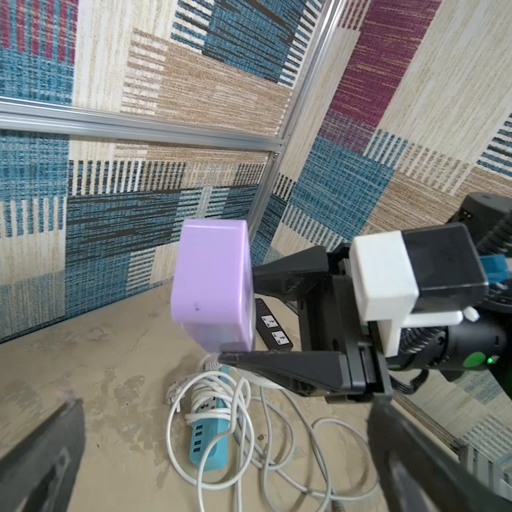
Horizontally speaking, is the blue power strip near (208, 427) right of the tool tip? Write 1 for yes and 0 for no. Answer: 0
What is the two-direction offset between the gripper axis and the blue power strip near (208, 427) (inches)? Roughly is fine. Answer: 1 left, 14 down
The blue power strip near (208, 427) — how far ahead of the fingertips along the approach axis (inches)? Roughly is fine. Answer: 9
